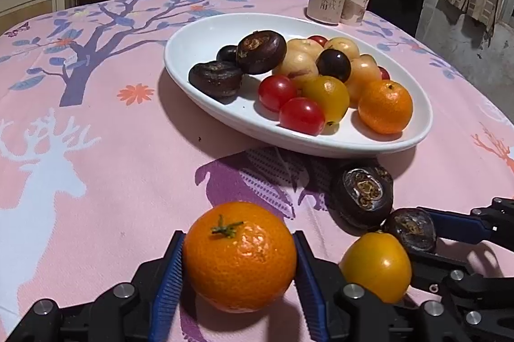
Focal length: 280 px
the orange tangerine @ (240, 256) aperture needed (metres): 0.04
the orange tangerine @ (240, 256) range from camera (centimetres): 9
